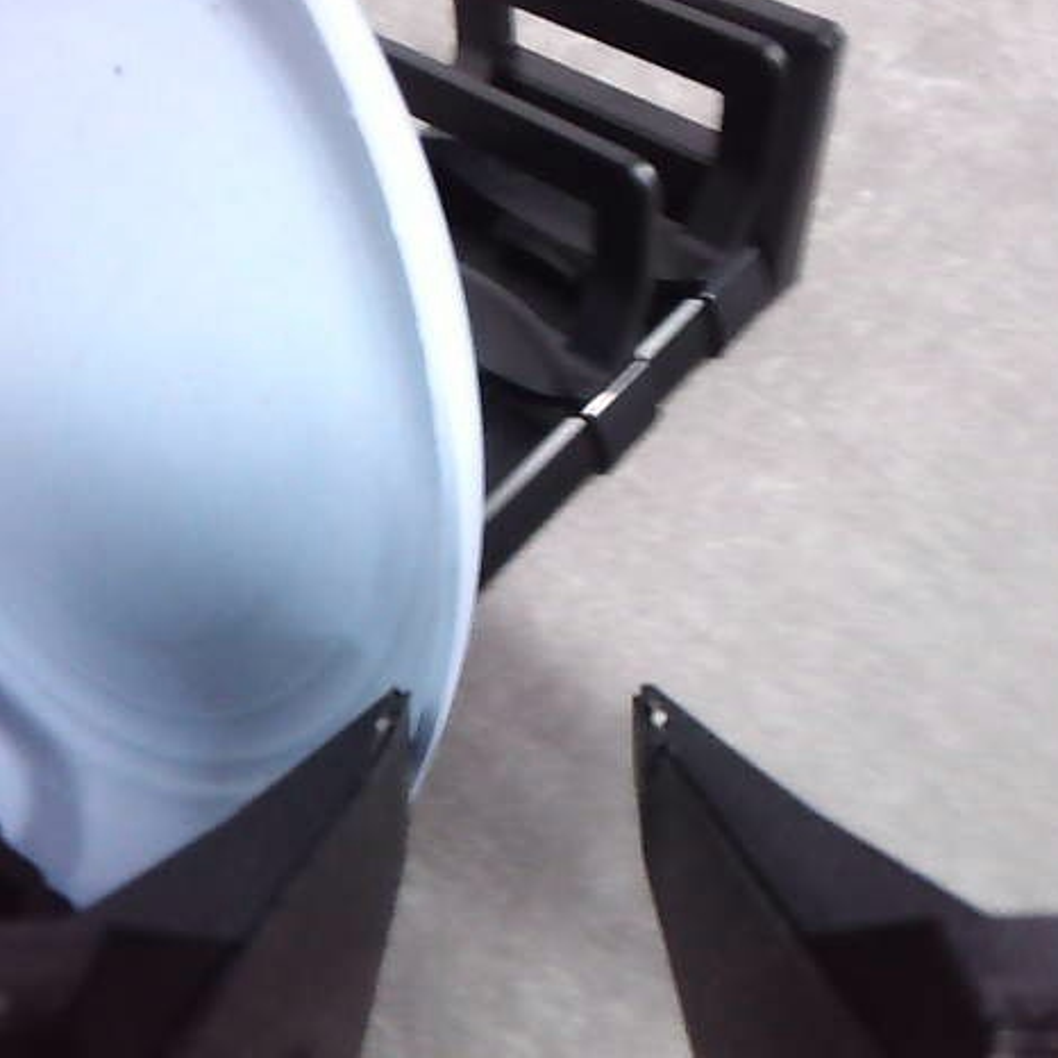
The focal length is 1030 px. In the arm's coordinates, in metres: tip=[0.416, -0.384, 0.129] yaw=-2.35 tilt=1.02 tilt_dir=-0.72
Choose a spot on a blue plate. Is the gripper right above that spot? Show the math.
Blue plate: pixel (123, 402)
Spot straight below the gripper: (583, 983)
Error right in the image ≈ -0.060 m
Error up in the image ≈ 0.057 m
Image right, in the arm's axes = (cos(yaw), sin(yaw)) = (cos(-2.35), sin(-2.35)) = (-0.703, -0.711)
Image up, in the arm's axes = (-sin(yaw), cos(yaw)) = (0.711, -0.703)
Move = error right × image right + error up × image up = -0.060 × (-0.703, -0.711) + 0.057 × (0.711, -0.703) = (0.083, 0.003) m
Goal = tip + move = (0.416, -0.384) + (0.083, 0.003) = (0.499, -0.381) m
Length of the move = √(0.083² + 0.003²) = 0.083 m
Lined up (within 0.02 m)? 0.083 ≥ 0.02, so no
